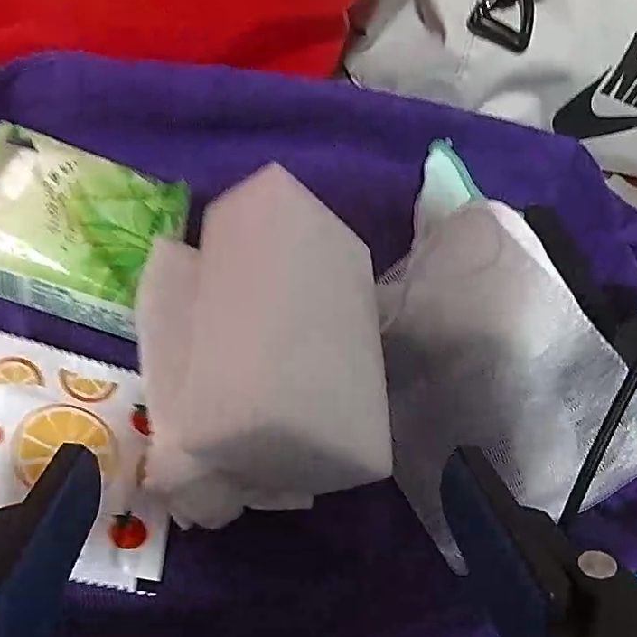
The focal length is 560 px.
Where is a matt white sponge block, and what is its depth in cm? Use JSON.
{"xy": [287, 371], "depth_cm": 12.8}
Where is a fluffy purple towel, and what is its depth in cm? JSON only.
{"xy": [277, 607], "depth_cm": 14.3}
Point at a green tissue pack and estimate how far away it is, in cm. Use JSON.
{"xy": [46, 224], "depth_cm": 15.4}
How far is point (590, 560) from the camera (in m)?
0.07
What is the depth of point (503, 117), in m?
0.25
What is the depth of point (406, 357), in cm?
17.8
